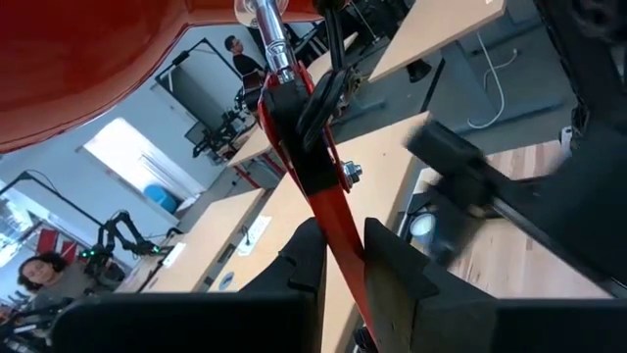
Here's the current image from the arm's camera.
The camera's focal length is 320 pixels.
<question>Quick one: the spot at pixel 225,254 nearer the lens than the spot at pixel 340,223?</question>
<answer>No.</answer>
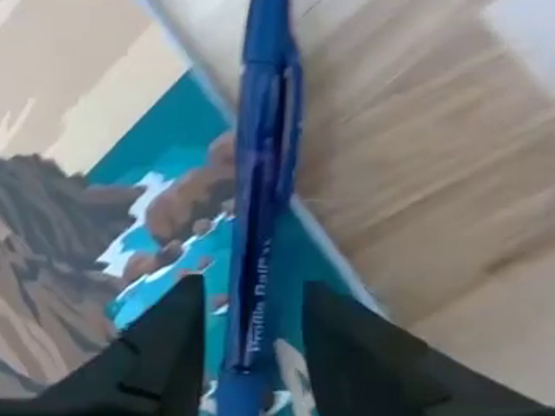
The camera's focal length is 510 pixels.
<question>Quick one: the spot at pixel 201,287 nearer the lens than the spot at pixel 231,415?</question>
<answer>Yes.</answer>
